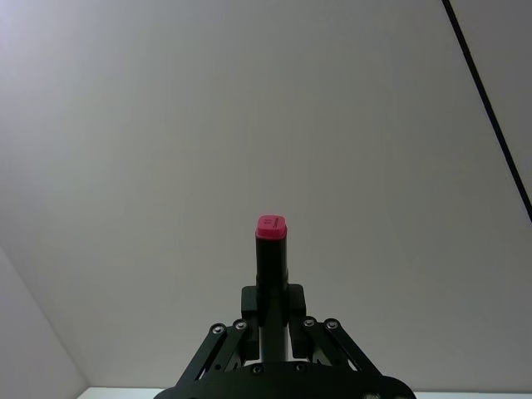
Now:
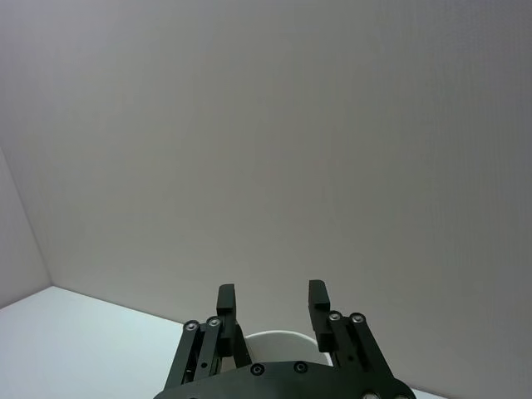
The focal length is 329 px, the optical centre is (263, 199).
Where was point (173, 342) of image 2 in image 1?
out of view
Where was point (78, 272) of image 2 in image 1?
[115, 368]
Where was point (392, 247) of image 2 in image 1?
[381, 282]
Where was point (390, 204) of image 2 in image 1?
[368, 250]
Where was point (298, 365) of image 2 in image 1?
on the gripper
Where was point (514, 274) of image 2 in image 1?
[472, 281]
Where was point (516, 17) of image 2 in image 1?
[408, 113]
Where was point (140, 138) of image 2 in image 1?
[151, 240]
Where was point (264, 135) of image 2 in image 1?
[256, 218]
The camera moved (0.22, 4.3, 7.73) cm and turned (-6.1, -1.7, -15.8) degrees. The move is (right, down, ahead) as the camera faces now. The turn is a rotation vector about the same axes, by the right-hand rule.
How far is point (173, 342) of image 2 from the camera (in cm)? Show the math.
In image 1: out of view, so can't triangulate
Depth by eye: about 45.4 cm
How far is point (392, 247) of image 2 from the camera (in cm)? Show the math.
In image 1: (381, 282)
Lens distortion: small
Without the rotation = (381, 282) rotated by (6.1, 1.7, 15.8) degrees = (367, 276)
Disparity in y = 276 - 247 = 29 px
Pixels from centre = 276 - 199 = 77 px
Depth = (focal length * move down - pixels from centre * move ahead) / disparity = (329 * 4.3 - 77 * 7.73) / 29 = (1414.7 - 595.21) / 29 = 819.49 / 29 = 28.3 cm
